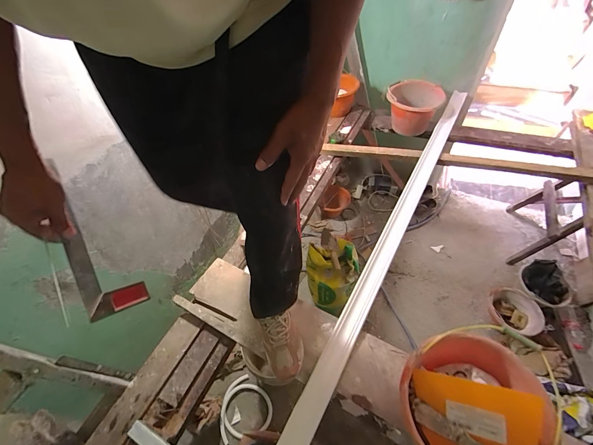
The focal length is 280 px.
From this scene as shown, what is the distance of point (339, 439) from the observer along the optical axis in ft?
4.39

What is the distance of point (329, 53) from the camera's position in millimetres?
382

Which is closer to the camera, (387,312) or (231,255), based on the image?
(231,255)

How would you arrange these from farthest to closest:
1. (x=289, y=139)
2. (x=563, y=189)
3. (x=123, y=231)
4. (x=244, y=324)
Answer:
(x=563, y=189)
(x=123, y=231)
(x=244, y=324)
(x=289, y=139)

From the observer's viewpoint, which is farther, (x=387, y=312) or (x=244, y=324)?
(x=387, y=312)

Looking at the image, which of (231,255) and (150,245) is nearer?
(231,255)

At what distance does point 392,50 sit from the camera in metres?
1.60

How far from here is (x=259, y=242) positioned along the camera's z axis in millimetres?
586

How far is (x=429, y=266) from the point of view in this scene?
1.84m

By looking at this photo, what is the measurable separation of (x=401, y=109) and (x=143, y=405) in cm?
161.1

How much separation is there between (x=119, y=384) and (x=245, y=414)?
74.9 cm

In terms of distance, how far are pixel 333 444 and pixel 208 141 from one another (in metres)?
1.49

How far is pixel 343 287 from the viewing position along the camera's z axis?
4.995 feet

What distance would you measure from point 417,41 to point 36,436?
2256 millimetres

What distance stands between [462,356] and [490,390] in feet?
0.44

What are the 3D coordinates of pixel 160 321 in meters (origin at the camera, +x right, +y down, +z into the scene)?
(-0.636, 0.466, 1.335)

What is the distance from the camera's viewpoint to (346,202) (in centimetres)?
211.2

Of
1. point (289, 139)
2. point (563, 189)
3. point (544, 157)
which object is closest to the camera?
point (289, 139)

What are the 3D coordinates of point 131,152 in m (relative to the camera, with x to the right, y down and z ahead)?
(-0.592, -0.251, 1.019)

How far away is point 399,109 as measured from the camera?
147.5 centimetres

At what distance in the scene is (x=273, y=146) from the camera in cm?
42.8

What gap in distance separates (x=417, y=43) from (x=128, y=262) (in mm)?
1796

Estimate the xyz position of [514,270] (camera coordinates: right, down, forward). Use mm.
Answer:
(1348, 296, 1761)
